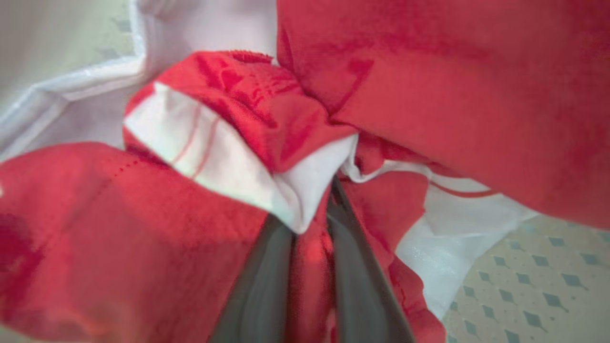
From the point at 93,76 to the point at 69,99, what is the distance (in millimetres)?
12

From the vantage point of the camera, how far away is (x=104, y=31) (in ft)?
0.256

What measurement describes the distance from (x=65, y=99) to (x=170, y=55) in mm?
41

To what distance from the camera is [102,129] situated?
0.093m

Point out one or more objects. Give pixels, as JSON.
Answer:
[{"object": "crumpled clothing", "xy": [248, 110]}]

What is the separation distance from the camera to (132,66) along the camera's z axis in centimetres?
8.7

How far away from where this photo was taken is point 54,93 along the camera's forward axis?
76 millimetres

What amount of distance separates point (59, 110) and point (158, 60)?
1.54 inches

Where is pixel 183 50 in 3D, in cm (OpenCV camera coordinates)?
(-5.4, -5.1, 10.2)

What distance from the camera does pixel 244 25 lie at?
0.120 meters

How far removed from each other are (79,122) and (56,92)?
13mm

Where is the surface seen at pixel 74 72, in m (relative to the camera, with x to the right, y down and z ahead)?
(-0.081, -0.032, 0.077)

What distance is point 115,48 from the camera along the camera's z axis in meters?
0.084

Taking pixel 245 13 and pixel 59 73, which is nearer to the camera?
pixel 59 73

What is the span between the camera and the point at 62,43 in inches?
2.78

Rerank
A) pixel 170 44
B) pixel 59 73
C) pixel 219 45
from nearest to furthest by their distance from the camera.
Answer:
pixel 59 73 → pixel 170 44 → pixel 219 45

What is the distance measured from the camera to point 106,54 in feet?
0.270
